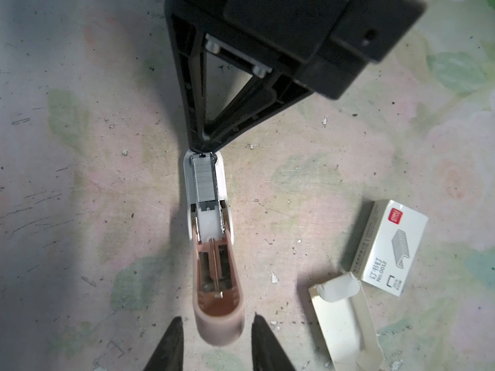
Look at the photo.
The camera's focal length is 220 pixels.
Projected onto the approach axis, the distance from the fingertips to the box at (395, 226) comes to 6.0cm.
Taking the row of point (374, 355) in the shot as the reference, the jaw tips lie above it.
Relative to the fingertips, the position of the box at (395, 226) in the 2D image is higher.
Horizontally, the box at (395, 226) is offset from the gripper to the right.
